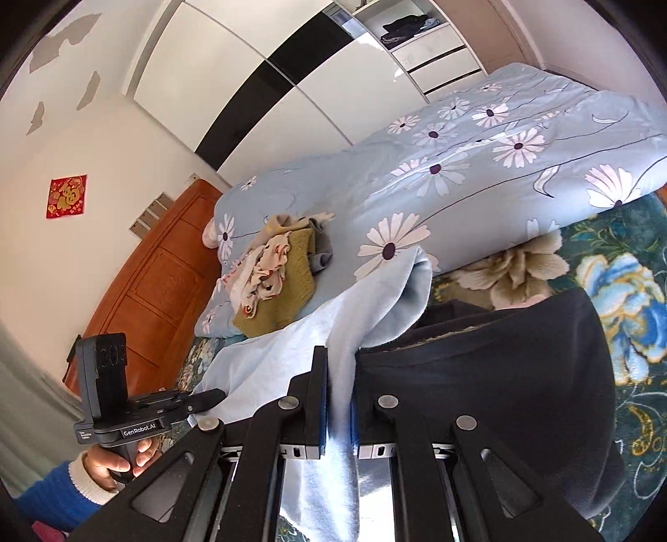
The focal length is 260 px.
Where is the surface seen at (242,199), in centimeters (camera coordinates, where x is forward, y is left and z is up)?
(124.8, 47.6, 46.8)

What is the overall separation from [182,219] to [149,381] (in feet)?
3.50

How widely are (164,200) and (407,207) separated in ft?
5.92

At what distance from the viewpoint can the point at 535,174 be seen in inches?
11.23

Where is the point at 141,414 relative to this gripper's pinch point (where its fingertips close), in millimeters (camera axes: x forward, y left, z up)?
(60, 203, -98)

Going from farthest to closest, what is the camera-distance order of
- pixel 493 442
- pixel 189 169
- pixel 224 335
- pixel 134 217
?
pixel 189 169 > pixel 134 217 > pixel 224 335 > pixel 493 442

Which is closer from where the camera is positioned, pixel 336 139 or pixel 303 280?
pixel 303 280

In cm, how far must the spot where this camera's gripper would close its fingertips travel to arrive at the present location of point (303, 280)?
48.8

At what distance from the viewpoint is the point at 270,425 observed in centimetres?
6.8

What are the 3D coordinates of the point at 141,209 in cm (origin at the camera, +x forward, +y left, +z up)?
(139.2, 136.5, 55.7)

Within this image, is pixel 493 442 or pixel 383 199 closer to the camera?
pixel 493 442

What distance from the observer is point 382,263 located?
18.75 inches

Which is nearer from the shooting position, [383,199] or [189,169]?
[383,199]

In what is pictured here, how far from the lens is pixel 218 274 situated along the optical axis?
1585 mm

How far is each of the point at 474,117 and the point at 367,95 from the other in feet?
3.05

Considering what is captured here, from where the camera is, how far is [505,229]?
29.6 centimetres

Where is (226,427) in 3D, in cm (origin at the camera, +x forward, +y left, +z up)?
(7.1, 3.5, -4.7)

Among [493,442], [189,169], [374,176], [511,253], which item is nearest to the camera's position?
[493,442]

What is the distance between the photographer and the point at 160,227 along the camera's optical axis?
1.39 m

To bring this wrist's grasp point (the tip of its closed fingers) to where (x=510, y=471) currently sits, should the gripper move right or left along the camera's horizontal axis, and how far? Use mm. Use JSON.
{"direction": "right", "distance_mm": 47}

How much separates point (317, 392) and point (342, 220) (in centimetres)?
68.1

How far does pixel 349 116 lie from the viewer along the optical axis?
4.405ft

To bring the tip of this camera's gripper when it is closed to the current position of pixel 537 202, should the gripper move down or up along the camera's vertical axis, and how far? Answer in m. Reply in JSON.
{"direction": "up", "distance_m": 0.157}

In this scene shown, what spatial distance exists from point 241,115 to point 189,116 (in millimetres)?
514

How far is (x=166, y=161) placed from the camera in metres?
1.57

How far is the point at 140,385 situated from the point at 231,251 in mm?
921

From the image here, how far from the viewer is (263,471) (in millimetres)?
51
